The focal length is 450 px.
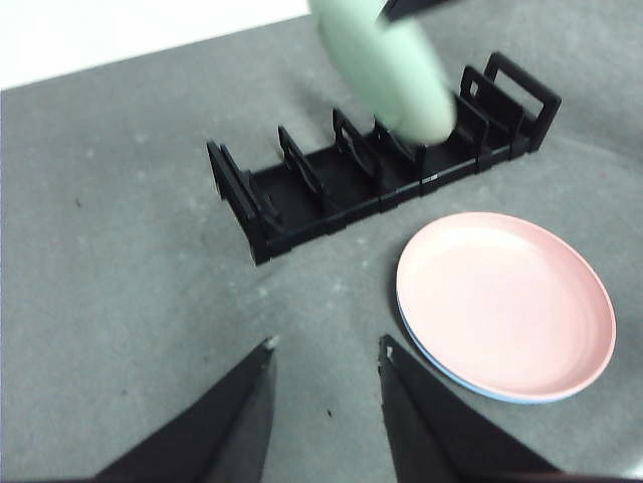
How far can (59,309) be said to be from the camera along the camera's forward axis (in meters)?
0.448

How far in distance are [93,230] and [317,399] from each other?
0.313 metres

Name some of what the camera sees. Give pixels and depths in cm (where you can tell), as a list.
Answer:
- pink plate [502,302]: 46.1 cm
- green plate [388,65]
- rack [372,170]: 51.7 cm

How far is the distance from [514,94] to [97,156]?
1.885 feet

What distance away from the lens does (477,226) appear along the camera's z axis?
1.637ft

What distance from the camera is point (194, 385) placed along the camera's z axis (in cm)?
40.5

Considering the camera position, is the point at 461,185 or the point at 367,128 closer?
the point at 461,185

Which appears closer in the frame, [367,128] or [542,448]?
[542,448]

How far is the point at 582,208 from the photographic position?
545mm

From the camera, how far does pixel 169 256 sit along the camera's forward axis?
49.0 cm

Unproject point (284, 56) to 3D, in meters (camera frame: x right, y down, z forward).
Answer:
(-0.071, -0.296, 0.730)

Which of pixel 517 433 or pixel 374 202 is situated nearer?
pixel 517 433

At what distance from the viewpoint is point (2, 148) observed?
23.22 inches

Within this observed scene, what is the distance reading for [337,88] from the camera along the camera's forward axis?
684 mm

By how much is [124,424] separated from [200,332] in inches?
3.83

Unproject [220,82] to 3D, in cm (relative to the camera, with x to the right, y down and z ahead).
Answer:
(-16.3, -24.0, 68.6)

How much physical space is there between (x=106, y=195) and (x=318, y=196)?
0.844ft

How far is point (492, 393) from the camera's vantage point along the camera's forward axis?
1.273ft
